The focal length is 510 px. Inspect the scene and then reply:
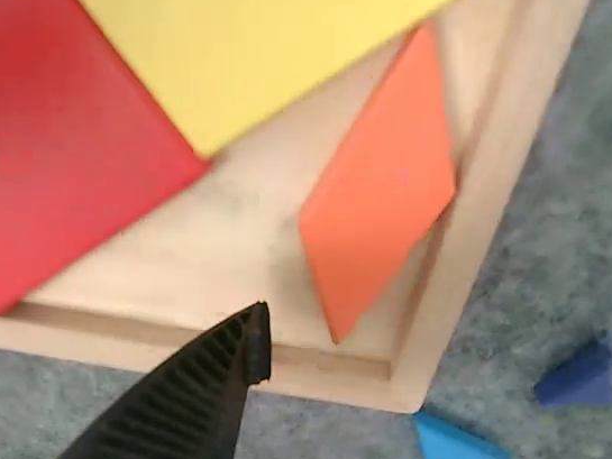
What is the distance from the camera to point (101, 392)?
15.3cm

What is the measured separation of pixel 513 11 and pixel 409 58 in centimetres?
2.1

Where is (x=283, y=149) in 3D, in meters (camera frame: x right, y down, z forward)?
(-0.005, -0.018, 0.113)

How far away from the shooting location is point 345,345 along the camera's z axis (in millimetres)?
137

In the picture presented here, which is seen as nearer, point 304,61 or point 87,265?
point 304,61

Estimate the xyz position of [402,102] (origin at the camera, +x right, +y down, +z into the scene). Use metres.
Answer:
(0.019, -0.025, 0.102)

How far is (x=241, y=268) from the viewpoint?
0.128 m

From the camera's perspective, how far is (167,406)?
91 mm

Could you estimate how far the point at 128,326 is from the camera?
13.3 centimetres

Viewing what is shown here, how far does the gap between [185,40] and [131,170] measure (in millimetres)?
29

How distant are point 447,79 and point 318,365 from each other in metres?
0.077

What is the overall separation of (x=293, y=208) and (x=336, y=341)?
0.120ft

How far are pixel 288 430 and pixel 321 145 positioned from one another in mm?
92

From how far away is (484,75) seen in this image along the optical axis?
103mm

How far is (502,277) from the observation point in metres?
0.131

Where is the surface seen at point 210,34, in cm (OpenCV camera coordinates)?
(-1.8, -3.7, 9.7)

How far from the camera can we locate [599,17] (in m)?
0.103

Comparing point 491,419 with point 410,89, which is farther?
point 491,419

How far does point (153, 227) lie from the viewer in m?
0.123

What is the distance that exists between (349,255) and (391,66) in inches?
1.65

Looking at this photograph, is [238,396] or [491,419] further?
[491,419]
